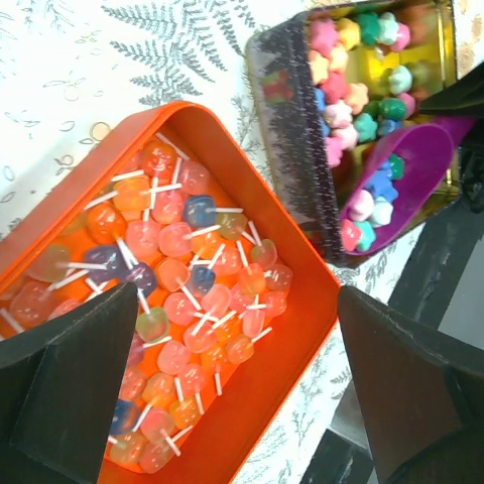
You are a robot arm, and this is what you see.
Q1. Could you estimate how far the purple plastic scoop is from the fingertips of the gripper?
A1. about 23.7 centimetres

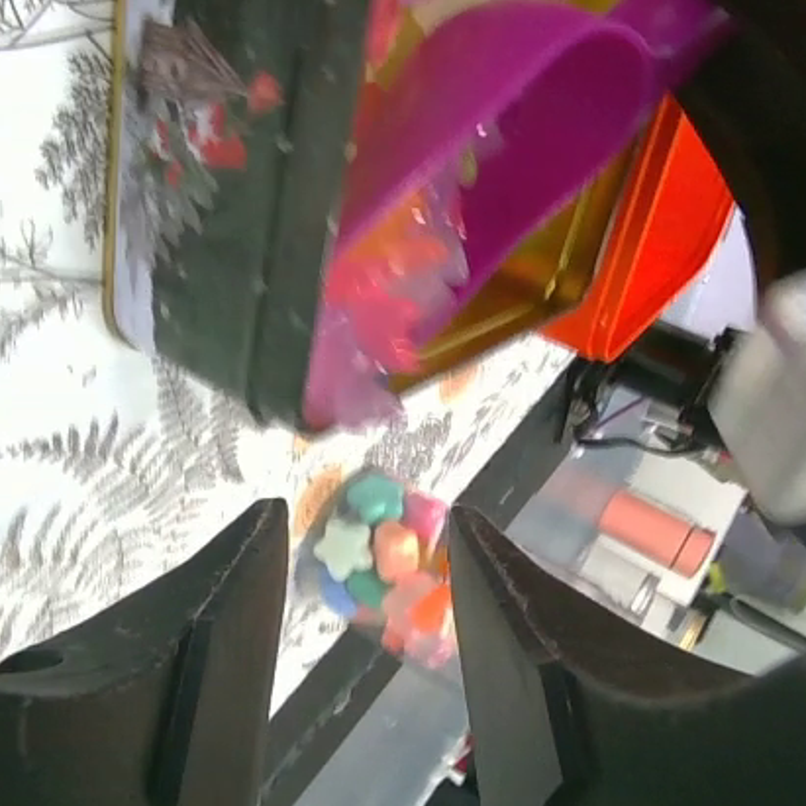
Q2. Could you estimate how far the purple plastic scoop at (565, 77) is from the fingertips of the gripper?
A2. about 11.9 centimetres

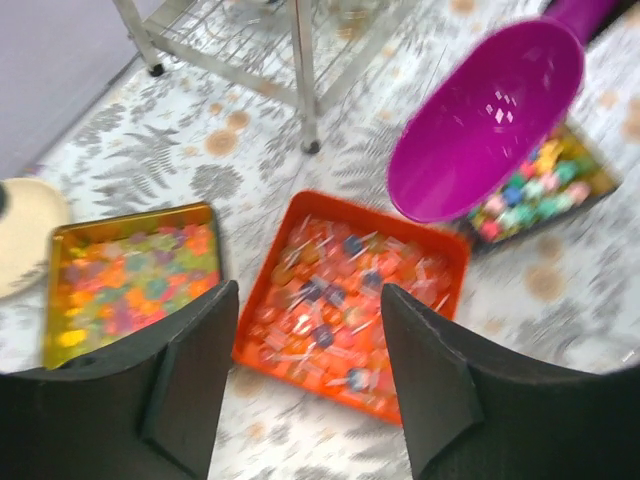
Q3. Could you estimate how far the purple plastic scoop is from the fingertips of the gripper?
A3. about 14.6 centimetres

